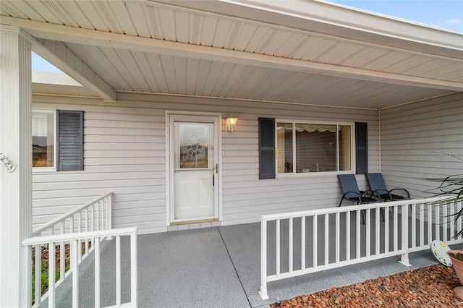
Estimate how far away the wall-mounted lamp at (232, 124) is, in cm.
360.7
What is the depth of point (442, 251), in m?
2.346
